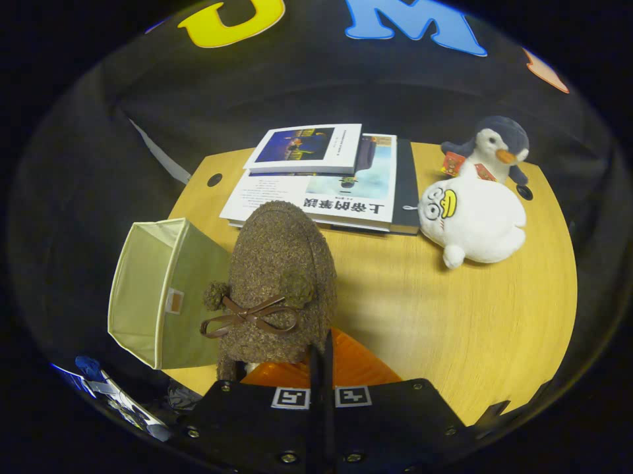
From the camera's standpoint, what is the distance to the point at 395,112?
443 mm

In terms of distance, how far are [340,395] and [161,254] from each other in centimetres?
50.1

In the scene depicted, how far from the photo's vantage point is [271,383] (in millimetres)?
74

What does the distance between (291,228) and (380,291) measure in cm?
25.5

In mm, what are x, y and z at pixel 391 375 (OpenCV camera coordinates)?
(34, 73, 75)

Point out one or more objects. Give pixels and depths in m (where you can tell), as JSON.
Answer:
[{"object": "brown fuzzy shoe", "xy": [280, 276], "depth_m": 0.116}, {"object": "white duck plush", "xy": [475, 220], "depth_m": 0.246}, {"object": "penguin plush", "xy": [498, 148]}, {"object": "pale green fabric storage box", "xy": [158, 296]}, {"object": "round wooden table", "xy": [475, 316], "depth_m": 0.260}]

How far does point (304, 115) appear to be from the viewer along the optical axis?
1.707ft

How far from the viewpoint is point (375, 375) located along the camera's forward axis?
0.076 m

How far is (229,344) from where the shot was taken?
10.0 centimetres

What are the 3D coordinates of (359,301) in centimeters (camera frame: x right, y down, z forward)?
(6.9, 11.9, 33.2)

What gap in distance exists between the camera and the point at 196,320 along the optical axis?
0.283 metres

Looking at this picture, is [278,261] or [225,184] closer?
[278,261]

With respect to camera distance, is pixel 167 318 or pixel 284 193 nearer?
pixel 167 318

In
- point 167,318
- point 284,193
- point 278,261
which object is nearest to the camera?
point 278,261

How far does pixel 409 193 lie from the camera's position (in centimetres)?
36.5

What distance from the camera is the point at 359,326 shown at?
309mm

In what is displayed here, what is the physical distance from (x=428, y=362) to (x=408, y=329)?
2.95 inches

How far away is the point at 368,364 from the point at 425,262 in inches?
11.75
